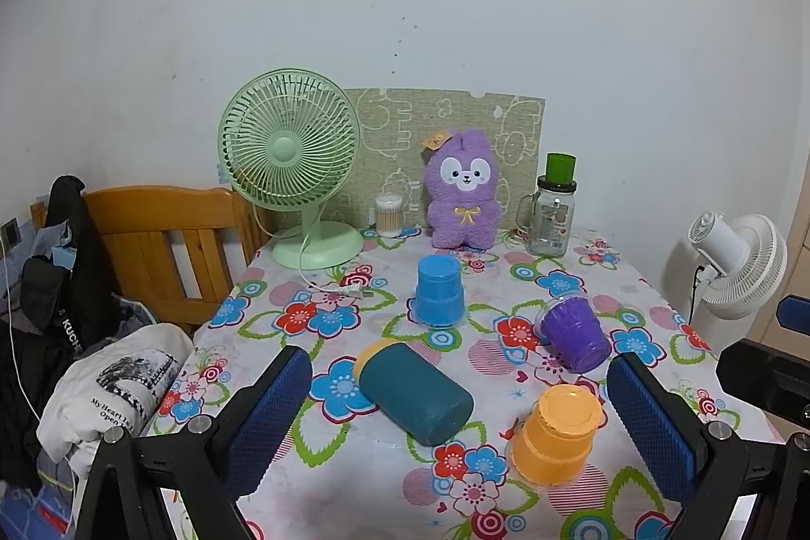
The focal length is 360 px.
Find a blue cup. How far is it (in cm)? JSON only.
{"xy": [439, 293], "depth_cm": 42.9}
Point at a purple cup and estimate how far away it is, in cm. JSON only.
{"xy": [568, 322], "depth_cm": 38.5}
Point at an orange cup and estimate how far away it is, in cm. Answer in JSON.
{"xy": [548, 450], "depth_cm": 23.5}
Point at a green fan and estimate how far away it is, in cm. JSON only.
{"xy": [291, 128], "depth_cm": 43.1}
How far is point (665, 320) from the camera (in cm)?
47.5
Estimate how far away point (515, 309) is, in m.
0.501
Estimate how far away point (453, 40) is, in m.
0.595
